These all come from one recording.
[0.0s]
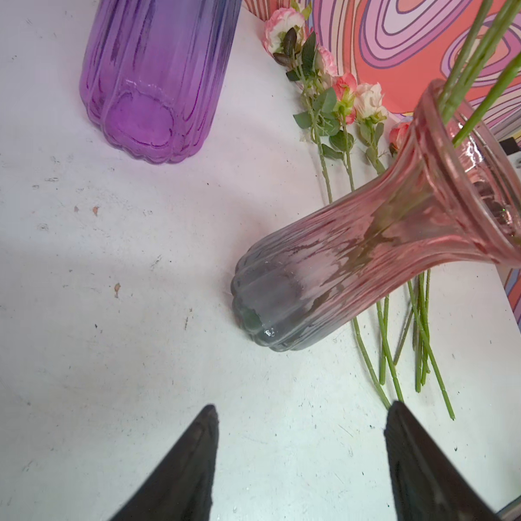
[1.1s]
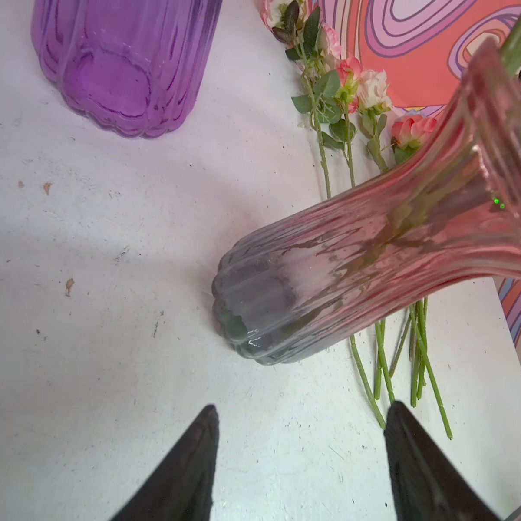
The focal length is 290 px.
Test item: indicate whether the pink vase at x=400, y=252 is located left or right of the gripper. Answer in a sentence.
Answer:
The pink vase at x=400, y=252 is positioned to the gripper's right.
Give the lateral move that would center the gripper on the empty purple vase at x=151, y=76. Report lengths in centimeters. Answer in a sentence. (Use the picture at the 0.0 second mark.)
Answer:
To line the gripper up with the empty purple vase at x=151, y=76, it needs to move 10.4 centimeters left.
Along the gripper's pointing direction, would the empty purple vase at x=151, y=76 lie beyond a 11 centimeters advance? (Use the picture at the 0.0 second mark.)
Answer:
Yes
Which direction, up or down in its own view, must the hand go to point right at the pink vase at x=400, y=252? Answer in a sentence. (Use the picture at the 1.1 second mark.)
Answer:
For the fingers to point right at the pink vase at x=400, y=252, the wrist-cam view says move up.
